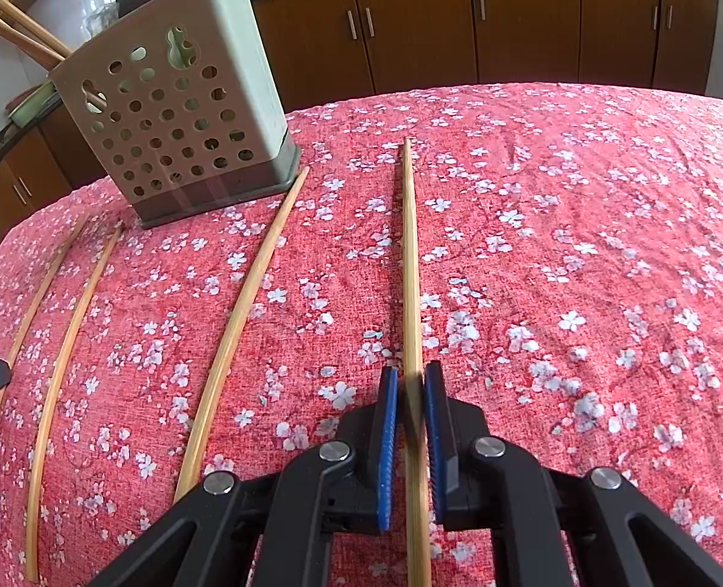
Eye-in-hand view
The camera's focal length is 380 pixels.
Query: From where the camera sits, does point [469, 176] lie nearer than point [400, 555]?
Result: No
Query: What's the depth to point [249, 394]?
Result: About 5.7 inches
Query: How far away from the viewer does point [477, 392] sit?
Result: About 4.9 inches
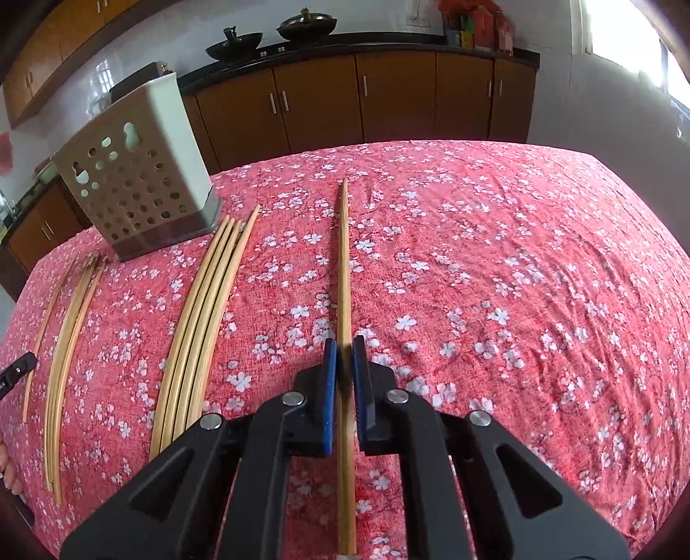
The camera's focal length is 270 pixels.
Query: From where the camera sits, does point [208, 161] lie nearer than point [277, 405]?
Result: No
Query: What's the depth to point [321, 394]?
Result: About 3.0 inches
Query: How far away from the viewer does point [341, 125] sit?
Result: About 46.4 inches
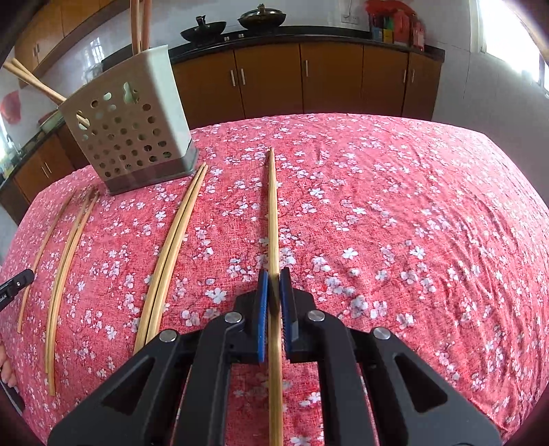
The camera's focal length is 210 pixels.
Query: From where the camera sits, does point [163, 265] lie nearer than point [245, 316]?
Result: No
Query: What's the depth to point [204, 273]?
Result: About 5.5 inches
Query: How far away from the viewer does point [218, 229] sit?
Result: About 6.5 inches
